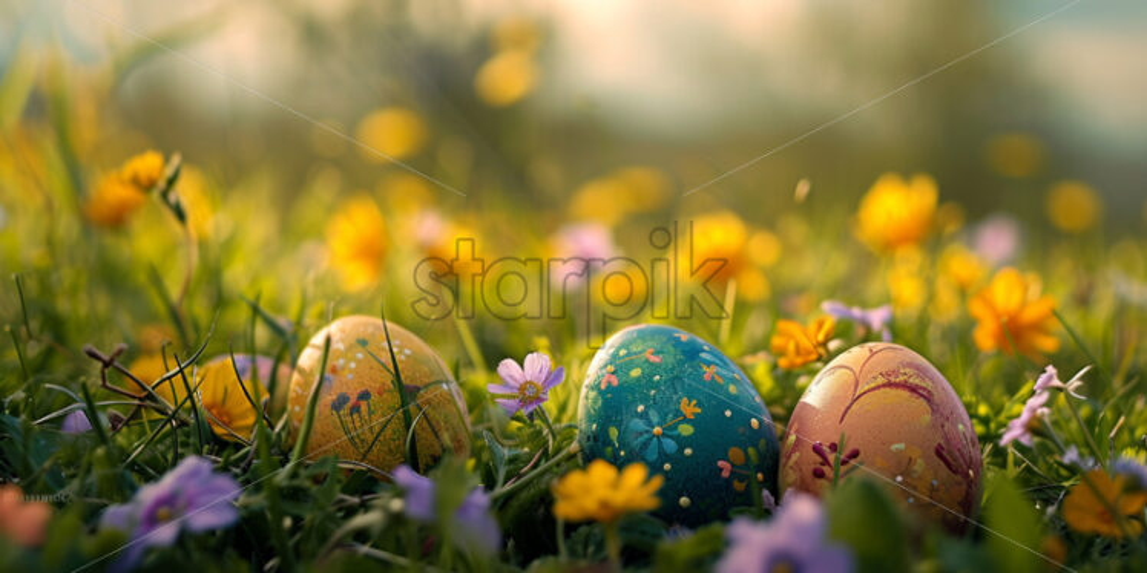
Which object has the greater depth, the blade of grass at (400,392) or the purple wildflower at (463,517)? Farther: the blade of grass
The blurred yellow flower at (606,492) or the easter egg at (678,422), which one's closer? Looks like the blurred yellow flower.
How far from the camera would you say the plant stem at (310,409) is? Close to 27.1 cm.
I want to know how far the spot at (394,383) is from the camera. 30.8 cm from the camera.
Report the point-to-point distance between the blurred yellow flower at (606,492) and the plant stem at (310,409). My estimate is 8.3 cm.
